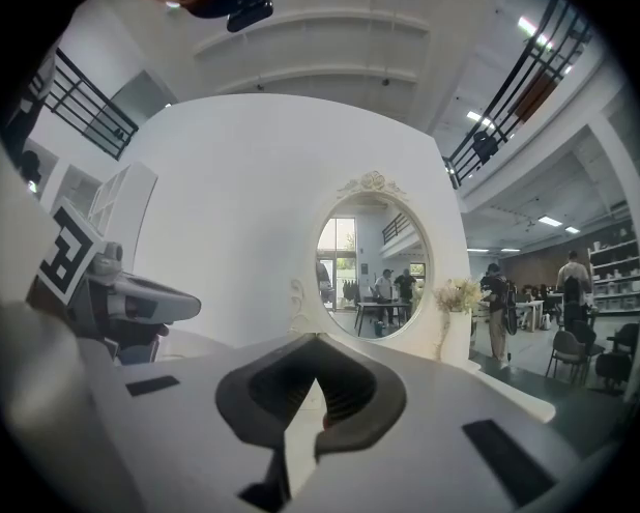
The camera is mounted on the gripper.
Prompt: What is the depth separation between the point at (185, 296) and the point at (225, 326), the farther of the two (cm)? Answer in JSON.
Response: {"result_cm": 43.1}

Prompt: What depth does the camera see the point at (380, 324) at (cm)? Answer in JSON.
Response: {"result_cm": 57.5}

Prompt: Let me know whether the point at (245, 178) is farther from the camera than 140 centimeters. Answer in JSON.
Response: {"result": false}

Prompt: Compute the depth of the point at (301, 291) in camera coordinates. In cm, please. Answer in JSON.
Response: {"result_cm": 54.0}

